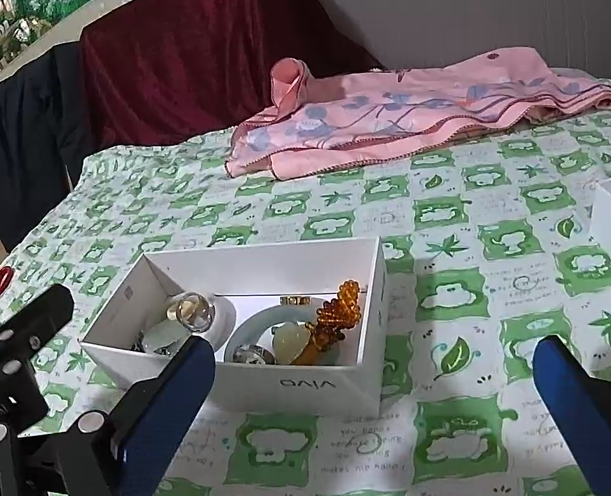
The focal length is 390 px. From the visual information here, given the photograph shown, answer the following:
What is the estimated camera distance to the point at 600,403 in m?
0.05

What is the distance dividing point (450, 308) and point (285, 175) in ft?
0.82

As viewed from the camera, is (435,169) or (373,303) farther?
(435,169)

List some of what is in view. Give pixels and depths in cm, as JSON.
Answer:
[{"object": "amber beads", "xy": [336, 318], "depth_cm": 20.9}]

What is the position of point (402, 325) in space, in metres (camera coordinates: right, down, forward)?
(0.057, 0.046, 0.223)

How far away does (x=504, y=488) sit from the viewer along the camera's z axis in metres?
0.13

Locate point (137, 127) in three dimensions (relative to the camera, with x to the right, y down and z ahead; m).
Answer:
(-0.324, -0.218, 0.662)

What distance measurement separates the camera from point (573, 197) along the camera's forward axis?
264mm

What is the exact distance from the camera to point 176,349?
0.26 meters

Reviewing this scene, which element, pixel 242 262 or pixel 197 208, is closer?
pixel 242 262

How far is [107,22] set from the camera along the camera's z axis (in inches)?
22.61

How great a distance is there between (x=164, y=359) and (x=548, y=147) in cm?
39.4

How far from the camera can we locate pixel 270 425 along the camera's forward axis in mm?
193

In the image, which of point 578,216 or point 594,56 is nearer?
point 578,216

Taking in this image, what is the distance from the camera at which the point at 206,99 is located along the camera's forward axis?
2.035 ft

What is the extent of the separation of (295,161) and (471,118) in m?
0.20

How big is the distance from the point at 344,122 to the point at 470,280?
1.018ft

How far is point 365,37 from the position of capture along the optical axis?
0.69m
